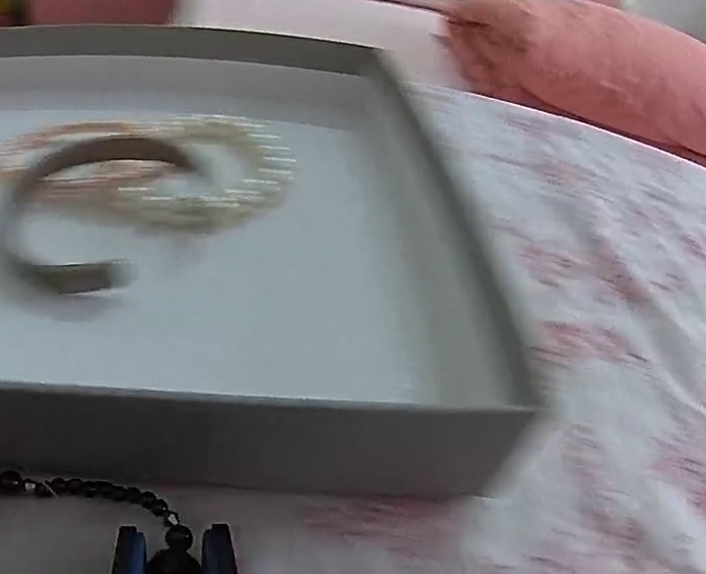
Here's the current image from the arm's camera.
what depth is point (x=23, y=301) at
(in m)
0.161
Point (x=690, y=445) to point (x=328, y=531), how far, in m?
0.131
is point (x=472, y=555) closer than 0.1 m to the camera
Nope
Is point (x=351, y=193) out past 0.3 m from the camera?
Nope
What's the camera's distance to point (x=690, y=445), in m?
0.184
